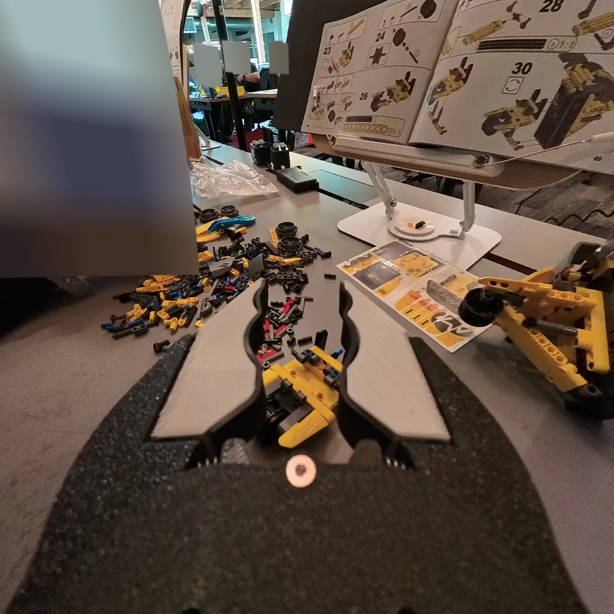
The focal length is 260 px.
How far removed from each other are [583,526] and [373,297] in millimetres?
235

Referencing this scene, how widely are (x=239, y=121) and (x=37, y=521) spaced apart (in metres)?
1.859

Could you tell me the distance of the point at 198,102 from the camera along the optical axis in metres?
3.829

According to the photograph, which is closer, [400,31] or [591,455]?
[591,455]

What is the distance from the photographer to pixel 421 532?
0.044 m

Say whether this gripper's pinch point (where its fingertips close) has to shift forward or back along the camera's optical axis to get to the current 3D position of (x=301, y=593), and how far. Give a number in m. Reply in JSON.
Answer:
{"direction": "back", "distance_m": 0.115}

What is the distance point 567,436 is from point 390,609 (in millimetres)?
248

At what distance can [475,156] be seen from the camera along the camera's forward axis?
24.5cm

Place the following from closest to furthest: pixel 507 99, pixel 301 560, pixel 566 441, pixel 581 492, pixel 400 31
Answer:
1. pixel 301 560
2. pixel 581 492
3. pixel 566 441
4. pixel 507 99
5. pixel 400 31

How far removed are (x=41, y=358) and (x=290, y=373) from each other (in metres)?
0.277

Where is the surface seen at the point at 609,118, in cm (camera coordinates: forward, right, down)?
(19.3, 22.7, -14.1)

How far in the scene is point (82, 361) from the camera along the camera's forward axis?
27.2 centimetres

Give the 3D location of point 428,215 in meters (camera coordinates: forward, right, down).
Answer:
(0.470, 0.221, -0.167)

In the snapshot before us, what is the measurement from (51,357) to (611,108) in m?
0.548

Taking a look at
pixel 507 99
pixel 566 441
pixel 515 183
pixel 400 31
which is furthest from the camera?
pixel 400 31

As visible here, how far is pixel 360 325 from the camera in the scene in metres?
0.100

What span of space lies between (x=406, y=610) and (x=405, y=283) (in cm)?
32.8

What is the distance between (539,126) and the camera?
8.42 inches

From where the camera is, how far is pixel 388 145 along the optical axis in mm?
297

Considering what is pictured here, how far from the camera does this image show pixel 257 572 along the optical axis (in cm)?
4.0

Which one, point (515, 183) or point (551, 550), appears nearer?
point (551, 550)

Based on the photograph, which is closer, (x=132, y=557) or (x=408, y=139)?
(x=132, y=557)

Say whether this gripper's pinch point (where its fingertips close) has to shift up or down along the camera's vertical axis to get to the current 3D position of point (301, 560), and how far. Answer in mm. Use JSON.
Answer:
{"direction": "down", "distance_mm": 55}

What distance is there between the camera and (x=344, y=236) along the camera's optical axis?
440 mm

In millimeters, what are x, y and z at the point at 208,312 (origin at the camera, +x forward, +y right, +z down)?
(314, -120, 6)

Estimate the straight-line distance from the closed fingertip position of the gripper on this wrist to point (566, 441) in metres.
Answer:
0.227

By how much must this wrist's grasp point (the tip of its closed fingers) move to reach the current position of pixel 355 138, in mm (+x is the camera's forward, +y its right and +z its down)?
(175, 62, -200)
